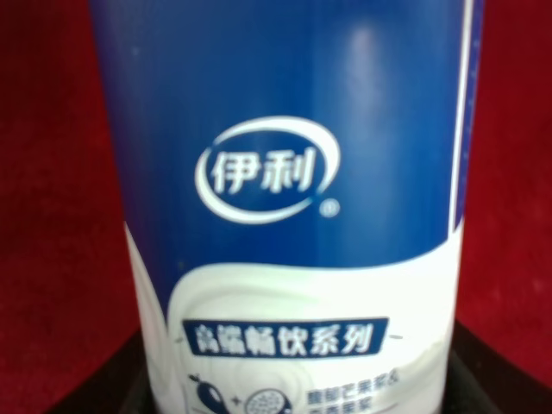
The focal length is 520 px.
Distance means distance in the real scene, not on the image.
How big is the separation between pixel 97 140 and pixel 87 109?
0.011 meters

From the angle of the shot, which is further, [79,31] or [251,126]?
[79,31]

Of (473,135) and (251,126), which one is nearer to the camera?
(251,126)

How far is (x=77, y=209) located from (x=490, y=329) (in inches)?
6.66

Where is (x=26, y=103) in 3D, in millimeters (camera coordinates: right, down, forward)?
(-87, -36, 184)

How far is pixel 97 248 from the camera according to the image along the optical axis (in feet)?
0.637

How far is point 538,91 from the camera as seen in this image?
205mm

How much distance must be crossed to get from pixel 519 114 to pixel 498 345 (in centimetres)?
9.4

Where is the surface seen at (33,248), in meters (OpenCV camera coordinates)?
(-0.088, 0.015, 0.191)

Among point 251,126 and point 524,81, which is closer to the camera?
point 251,126

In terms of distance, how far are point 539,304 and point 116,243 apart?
0.171m

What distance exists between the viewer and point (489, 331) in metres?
0.218

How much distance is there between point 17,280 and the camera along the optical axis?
0.631ft

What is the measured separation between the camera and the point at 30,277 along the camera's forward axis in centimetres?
19.3

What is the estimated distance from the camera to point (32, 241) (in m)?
0.191

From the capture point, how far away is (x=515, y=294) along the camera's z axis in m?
0.217

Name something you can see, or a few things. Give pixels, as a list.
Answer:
- bottle (285,172)

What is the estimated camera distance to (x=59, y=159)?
18.8 centimetres
